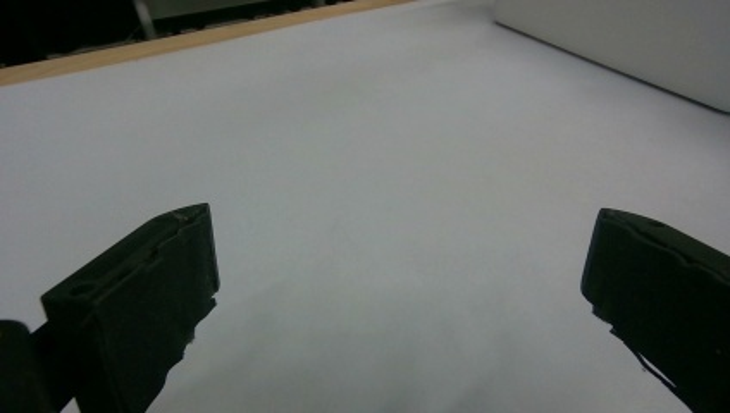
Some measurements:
closer to camera: point x=575, y=107 or point x=93, y=157?
(a) point x=93, y=157 (b) point x=575, y=107
a
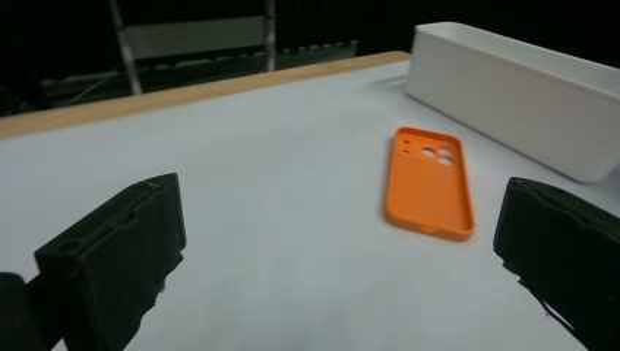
closer to camera: point x=259, y=56 or point x=401, y=274?
(a) point x=401, y=274 (b) point x=259, y=56
a
